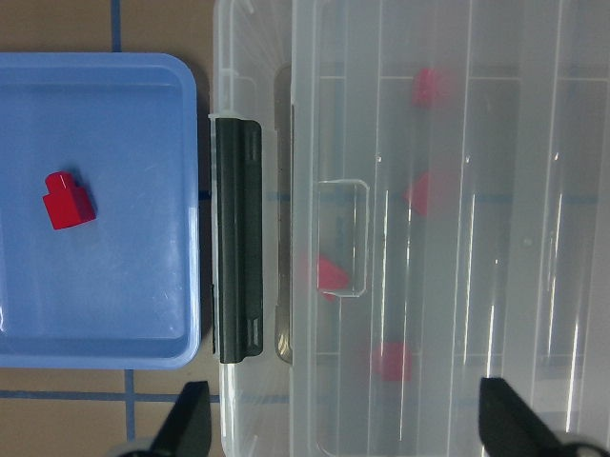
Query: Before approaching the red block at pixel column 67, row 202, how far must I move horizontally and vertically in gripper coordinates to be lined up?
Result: 0.265 meters left, 0.052 meters up
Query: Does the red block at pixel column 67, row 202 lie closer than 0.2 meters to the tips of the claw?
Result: no
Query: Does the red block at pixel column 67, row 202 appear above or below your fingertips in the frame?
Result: above
